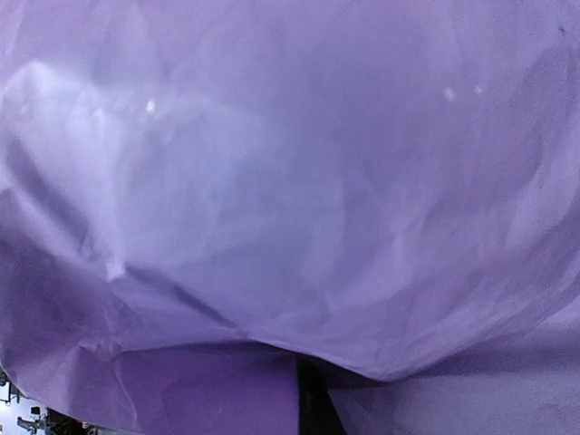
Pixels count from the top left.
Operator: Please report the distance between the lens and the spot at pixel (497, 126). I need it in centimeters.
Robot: 6.7cm.
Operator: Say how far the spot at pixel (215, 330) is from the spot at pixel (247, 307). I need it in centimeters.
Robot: 1.3cm.
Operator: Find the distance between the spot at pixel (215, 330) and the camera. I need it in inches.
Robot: 3.3in.
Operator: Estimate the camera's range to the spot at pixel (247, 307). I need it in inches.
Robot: 3.3in.
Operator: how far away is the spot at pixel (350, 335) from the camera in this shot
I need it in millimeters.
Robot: 84mm.
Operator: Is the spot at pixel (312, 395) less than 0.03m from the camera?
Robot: No.
